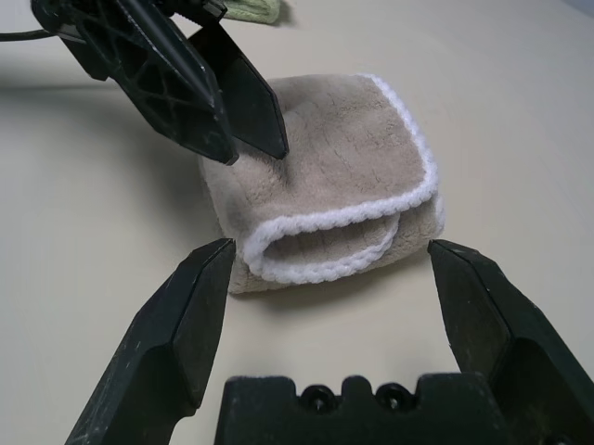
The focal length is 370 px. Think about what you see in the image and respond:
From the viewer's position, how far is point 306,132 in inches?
7.80

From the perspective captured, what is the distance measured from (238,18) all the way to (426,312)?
37.7cm

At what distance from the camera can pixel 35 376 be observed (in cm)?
14.4

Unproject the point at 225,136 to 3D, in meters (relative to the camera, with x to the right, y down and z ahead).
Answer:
(-0.024, -0.031, 0.130)

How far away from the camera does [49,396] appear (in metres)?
0.141

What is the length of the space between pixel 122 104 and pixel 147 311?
0.754ft

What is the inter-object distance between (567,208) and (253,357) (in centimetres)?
30.5

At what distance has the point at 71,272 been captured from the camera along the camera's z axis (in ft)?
0.575

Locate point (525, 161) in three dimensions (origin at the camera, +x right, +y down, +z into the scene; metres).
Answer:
(0.223, -0.061, 0.352)

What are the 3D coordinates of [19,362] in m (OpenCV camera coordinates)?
(-0.111, 0.056, 0.146)

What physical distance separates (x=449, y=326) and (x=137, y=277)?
0.144m

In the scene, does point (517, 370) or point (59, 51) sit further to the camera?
point (59, 51)

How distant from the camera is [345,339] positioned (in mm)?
186

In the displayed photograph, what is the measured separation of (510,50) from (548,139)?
270 mm

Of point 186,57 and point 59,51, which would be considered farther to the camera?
point 59,51

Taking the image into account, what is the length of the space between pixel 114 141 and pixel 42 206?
2.57 inches

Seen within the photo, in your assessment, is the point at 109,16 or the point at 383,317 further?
the point at 383,317

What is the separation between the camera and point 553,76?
542 mm

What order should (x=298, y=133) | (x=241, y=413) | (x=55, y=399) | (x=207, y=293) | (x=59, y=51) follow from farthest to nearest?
(x=59, y=51)
(x=298, y=133)
(x=55, y=399)
(x=207, y=293)
(x=241, y=413)

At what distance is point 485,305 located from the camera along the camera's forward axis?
0.086m

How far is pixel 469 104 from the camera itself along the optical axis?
0.406 meters

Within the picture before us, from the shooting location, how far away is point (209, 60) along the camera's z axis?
18.3 centimetres

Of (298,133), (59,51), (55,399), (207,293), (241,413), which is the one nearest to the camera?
(241,413)
